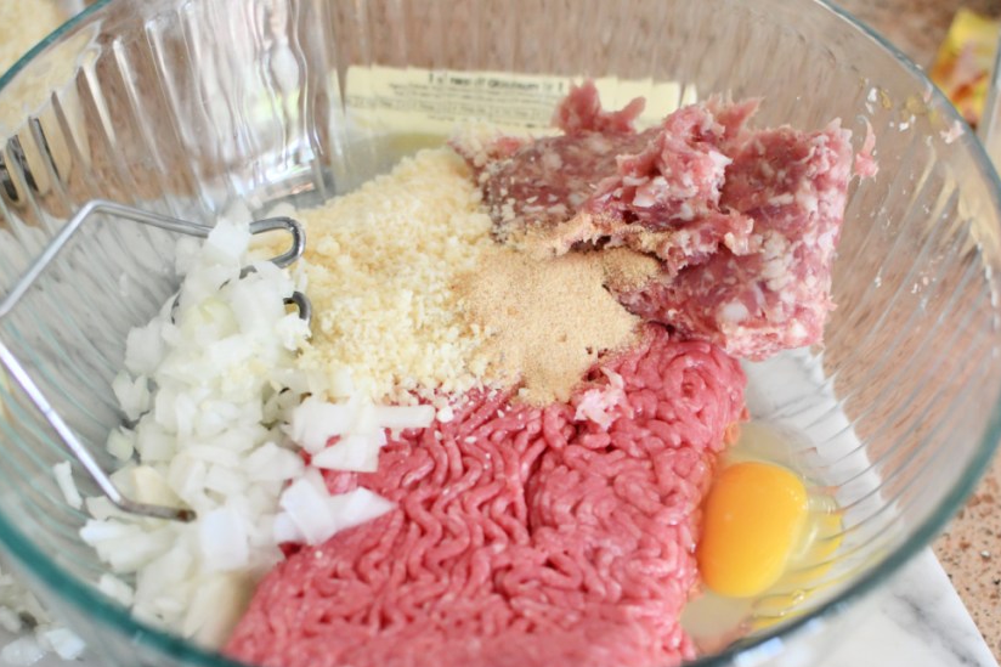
distance from the raw cracked egg at column 751, row 527 to the chopped white onion at column 230, row 441 is roughly 0.134 meters
The chopped white onion at column 230, row 441 is roughly 0.066 meters across.
The estimated width of the raw cracked egg at column 751, row 527 is 0.036 meters.
The span of the ground spice at column 552, row 311 from edge to edge is 0.051 meters.
